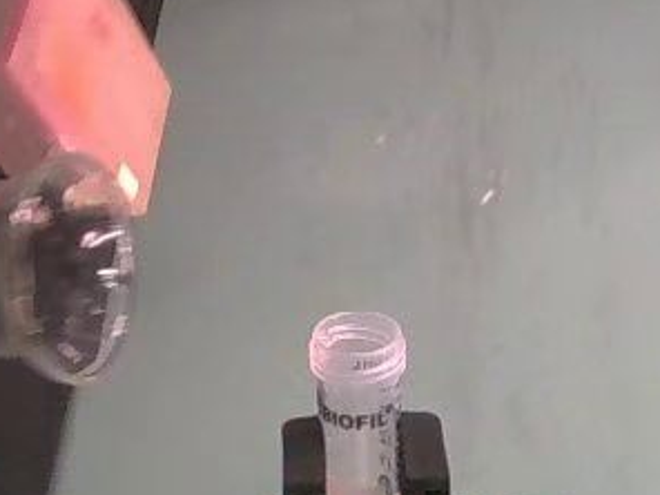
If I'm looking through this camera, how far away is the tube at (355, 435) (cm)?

15.3 centimeters.

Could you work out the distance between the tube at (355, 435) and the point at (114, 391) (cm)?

73.7 centimeters.

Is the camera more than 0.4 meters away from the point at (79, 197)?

No.

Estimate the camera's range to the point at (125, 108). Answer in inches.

16.0 inches.

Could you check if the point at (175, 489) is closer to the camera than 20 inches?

No.

